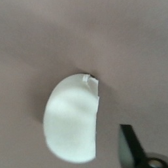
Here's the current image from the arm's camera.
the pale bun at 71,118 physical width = 4.0 cm
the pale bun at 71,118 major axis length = 6.9 cm
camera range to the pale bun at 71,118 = 19.1 cm
